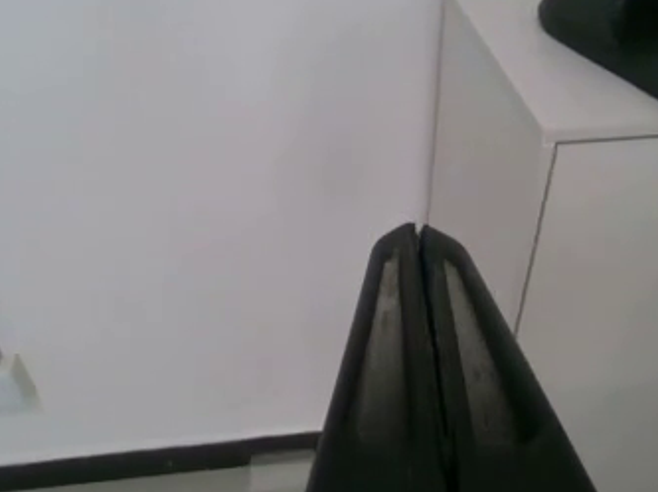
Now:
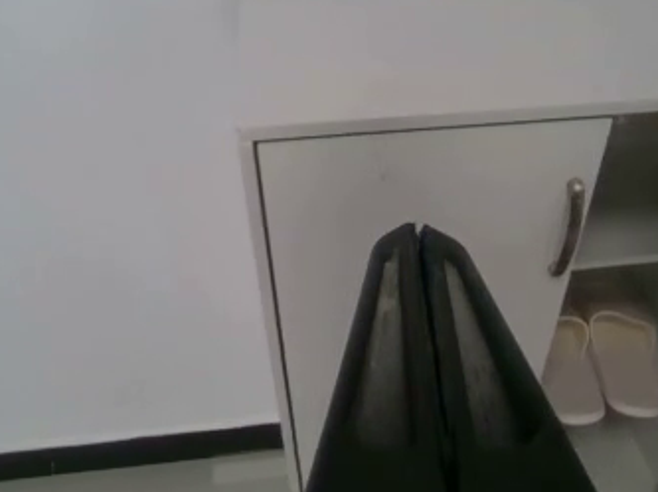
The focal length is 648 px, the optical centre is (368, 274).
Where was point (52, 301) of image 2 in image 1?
[200, 301]
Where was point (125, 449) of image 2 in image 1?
[246, 448]
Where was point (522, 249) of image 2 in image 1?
out of view
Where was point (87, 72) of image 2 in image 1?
[274, 70]
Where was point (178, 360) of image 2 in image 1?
[312, 360]
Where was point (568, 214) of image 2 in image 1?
out of view
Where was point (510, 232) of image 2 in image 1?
out of view
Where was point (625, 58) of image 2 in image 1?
out of view
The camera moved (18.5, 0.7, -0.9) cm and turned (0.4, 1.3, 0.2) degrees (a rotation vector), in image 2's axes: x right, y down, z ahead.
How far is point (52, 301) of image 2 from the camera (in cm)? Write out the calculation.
In image 1: (200, 301)
Lens distortion: small
Without the rotation = (200, 301) rotated by (-0.4, -1.3, -0.2) degrees = (184, 306)
Disparity in x = 184 − 52 = 132 px
Pixels from centre = 184 − 368 = -184 px
Depth = (focal length × move right − pixels from centre × move ahead) / disparity = (648 × 18.5 − (-184) × (-0.9)) / 132 = (11988 − 165.6) / 132 = 11822.4 / 132 = 89.6 cm
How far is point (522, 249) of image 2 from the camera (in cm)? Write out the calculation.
In image 1: out of view, so can't triangulate
Depth ≈ 52.7 cm
